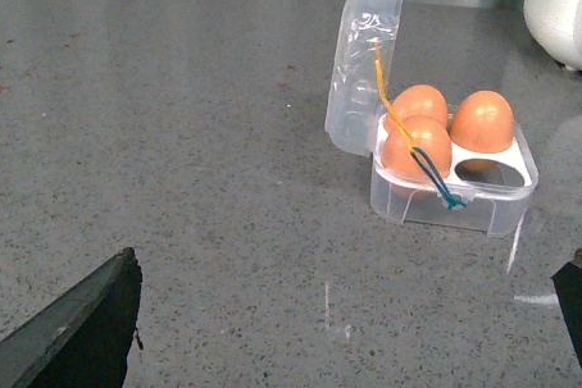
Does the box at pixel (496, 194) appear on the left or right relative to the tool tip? Right for the box at pixel (496, 194).
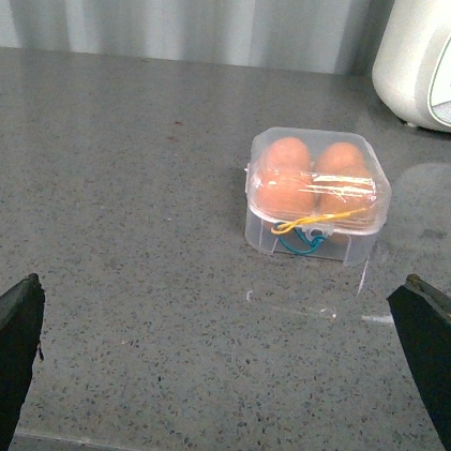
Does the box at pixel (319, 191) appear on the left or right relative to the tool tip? Right for the box at pixel (319, 191).
